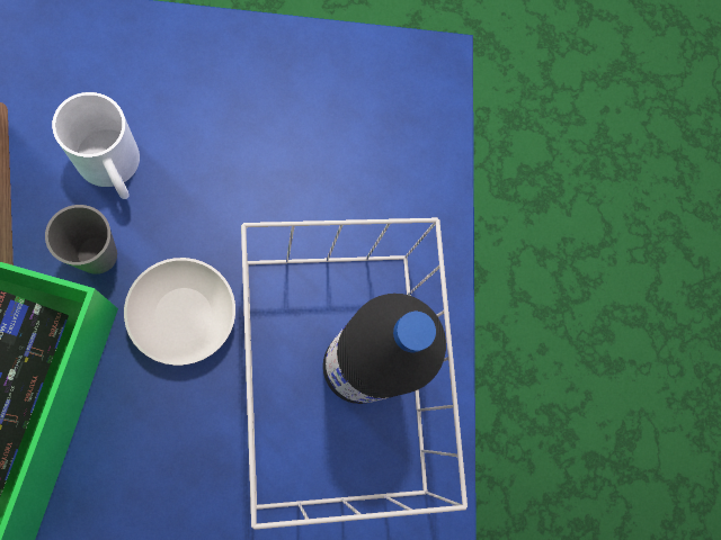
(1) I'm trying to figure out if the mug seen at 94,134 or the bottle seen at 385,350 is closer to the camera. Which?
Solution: Closer: the bottle
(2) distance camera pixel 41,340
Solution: Roughly 733 mm from the viewpoint.
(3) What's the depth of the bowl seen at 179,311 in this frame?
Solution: Estimated at 811 mm.
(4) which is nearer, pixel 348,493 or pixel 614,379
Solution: Pretty sure it's pixel 348,493.
